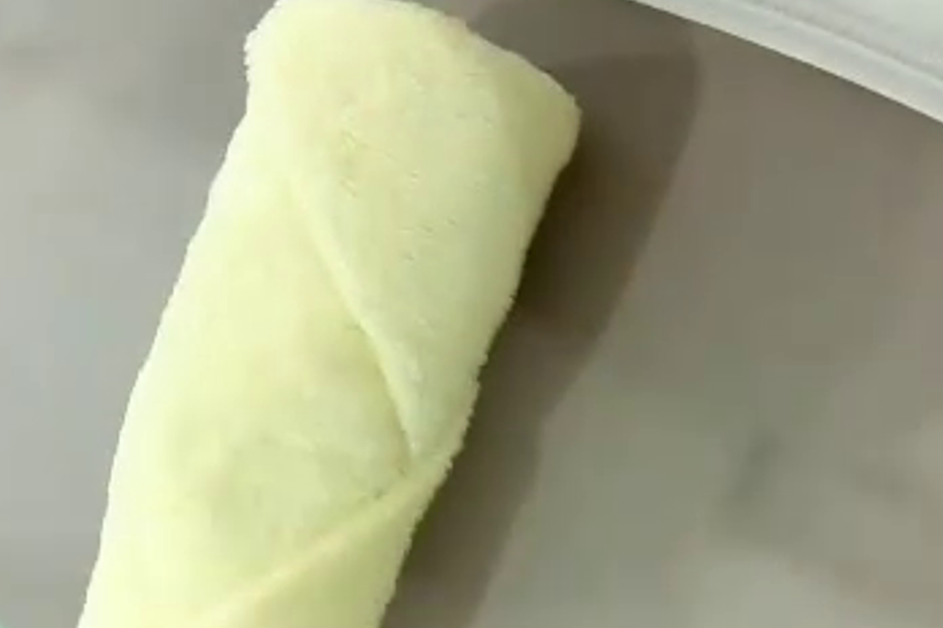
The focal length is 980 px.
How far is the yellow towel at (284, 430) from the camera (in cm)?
23.6
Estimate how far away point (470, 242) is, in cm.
20.9
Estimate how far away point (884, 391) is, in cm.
20.0
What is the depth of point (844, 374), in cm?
20.5
